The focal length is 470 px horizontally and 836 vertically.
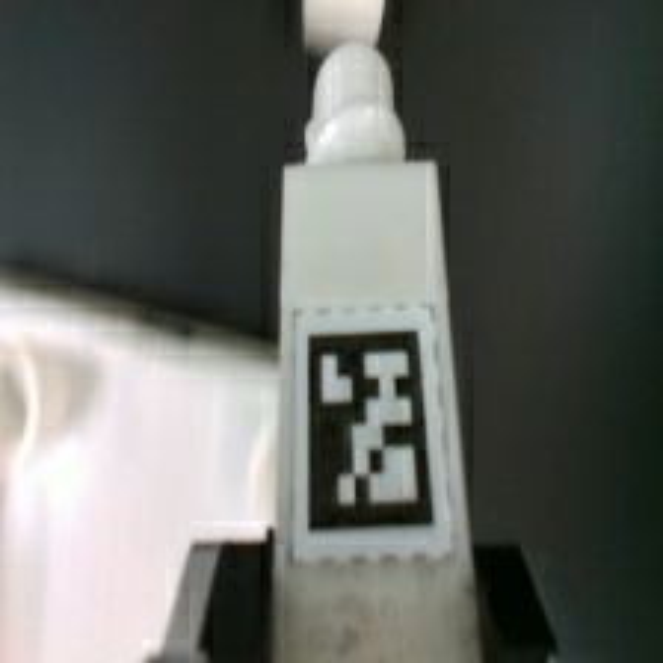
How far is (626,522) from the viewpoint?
23.1 centimetres

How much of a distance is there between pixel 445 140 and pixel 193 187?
115 millimetres

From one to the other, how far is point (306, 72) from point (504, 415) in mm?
130

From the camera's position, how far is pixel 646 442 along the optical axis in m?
0.230

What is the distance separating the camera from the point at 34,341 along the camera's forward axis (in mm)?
204

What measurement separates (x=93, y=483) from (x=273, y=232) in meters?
0.102

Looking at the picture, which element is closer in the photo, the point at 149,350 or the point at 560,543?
the point at 149,350

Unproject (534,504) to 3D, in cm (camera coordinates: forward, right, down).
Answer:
(22.7, 9.6, 4.9)

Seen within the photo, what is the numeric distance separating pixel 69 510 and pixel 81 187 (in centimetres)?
8.1

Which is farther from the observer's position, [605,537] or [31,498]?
[605,537]

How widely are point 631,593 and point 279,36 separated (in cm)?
22.8

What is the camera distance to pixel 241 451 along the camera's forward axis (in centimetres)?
21.4

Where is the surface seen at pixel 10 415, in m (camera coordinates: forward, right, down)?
(0.205, -0.142, 0.022)

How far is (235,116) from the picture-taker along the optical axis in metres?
0.209

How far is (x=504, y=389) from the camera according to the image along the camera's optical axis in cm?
22.4

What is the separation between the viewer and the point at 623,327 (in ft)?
0.743

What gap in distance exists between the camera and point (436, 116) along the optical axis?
0.705 ft

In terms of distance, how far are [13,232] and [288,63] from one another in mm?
126

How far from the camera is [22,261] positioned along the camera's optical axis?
0.204 m

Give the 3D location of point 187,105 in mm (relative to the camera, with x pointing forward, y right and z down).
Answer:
(207, -65, -55)
